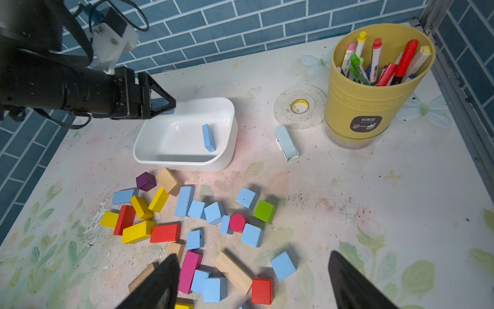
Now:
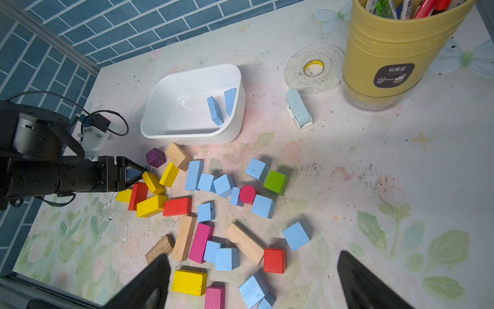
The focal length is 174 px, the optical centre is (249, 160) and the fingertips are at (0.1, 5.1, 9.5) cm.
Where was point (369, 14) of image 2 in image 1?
[343, 77]
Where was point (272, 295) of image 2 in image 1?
out of view
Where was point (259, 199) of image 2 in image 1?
[248, 228]
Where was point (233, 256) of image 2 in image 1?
[221, 286]
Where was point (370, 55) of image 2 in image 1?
[346, 106]
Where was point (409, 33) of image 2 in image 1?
[375, 96]
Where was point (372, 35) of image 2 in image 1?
[347, 92]
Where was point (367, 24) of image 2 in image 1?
[342, 84]
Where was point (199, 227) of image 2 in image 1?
[188, 255]
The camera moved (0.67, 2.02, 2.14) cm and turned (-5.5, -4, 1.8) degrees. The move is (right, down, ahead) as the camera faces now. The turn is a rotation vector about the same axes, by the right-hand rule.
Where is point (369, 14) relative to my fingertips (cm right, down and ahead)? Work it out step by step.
Same point in image 1: (343, 77)
Lens distortion: small, but non-square pixels can throw off triangulation
Depth by eye ≈ 19.1 cm
Right of the camera ≈ 13.2 cm
Down from the camera ≈ -14.9 cm
From the fingertips = (right, down, depth) − fingertips = (13.2, -14.9, 19.1) − (0.1, 5.1, 9.5) = (13.1, -20.0, 9.6) cm
Is that point where the fingertips would close? no
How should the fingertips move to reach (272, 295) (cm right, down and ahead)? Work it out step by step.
Same point in image 1: out of view, so can't triangulate
Depth by eye ≈ 26.9 cm
Right of the camera ≈ 3.6 cm
Down from the camera ≈ 19.5 cm
From the fingertips = (right, down, depth) − fingertips = (3.6, 19.5, 26.9) − (0.1, 5.1, 9.5) = (3.5, 14.4, 17.4) cm
Is that point where the fingertips would close? no
